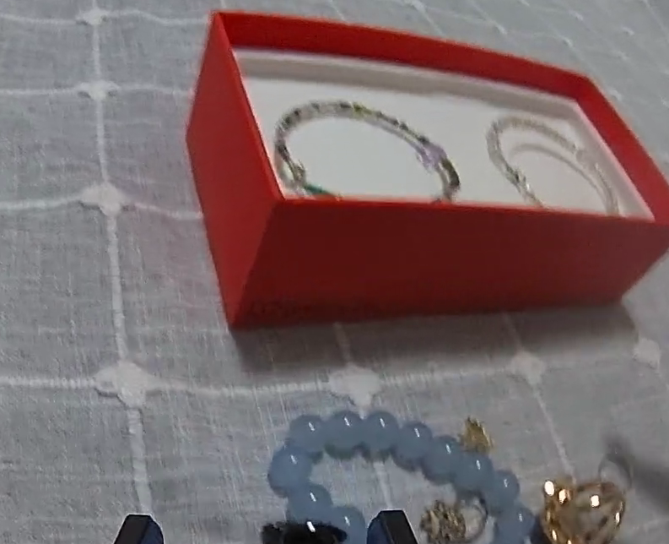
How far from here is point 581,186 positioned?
0.802ft

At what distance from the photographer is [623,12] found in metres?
0.573

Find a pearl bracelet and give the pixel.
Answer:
(548, 164)

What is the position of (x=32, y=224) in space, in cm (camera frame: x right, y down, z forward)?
(-9.9, -1.8, 18.7)

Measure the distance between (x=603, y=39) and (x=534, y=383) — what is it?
0.418 meters

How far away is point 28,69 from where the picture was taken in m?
0.238

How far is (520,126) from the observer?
9.90 inches

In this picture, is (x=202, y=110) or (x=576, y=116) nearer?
(x=202, y=110)

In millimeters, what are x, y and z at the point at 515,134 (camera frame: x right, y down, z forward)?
(75, -58, 247)

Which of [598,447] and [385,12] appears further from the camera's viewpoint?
[385,12]

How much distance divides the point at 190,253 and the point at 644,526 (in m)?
0.189

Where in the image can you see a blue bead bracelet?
[388, 451]

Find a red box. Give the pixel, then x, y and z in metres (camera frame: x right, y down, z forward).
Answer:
(439, 265), at (0.033, -0.002, 0.193)

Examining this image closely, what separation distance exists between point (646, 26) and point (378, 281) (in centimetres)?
56.4

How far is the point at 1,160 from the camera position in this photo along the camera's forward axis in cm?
20.0

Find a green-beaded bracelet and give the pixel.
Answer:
[363, 151]

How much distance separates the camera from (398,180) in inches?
8.02

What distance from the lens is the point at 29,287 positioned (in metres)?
0.172

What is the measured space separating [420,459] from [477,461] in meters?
0.021

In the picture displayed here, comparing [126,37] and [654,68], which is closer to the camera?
[126,37]

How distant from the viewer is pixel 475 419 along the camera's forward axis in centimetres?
19.7
